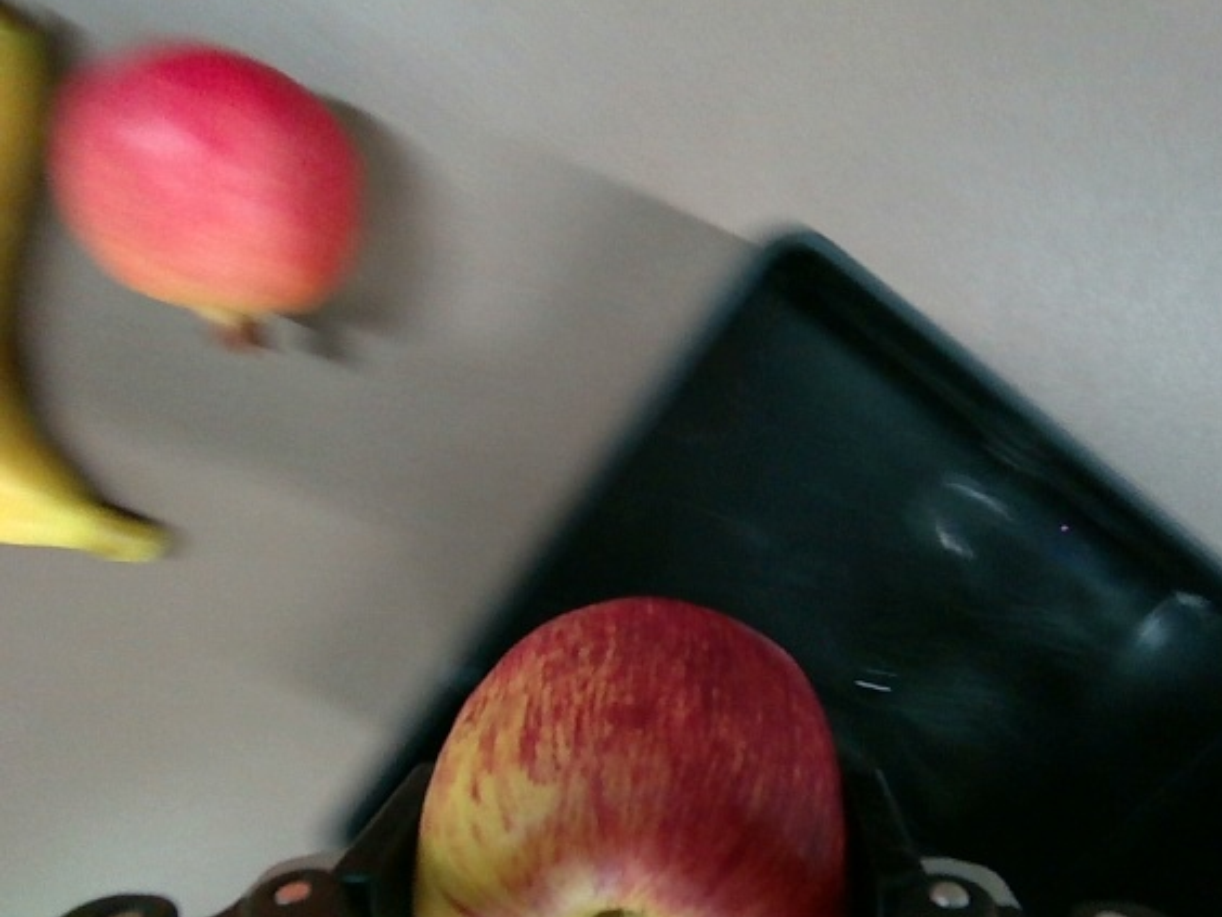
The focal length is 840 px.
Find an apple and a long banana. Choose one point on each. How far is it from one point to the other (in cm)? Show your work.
Apple: pixel (633, 831), depth ≈ 11.0 cm
Long banana: pixel (50, 510), depth ≈ 31.0 cm
Offset across the image ≈ 23.7 cm
Depth offset = 31.0 - 11.0 = 20.0 cm
Straight-line distance = sqrt(offset across the image^2 + depth offset^2) = sqrt(23.7^2 + 20.0^2) = 31.0 cm
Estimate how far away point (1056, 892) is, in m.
0.40
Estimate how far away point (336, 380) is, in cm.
32.0
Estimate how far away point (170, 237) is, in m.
0.23
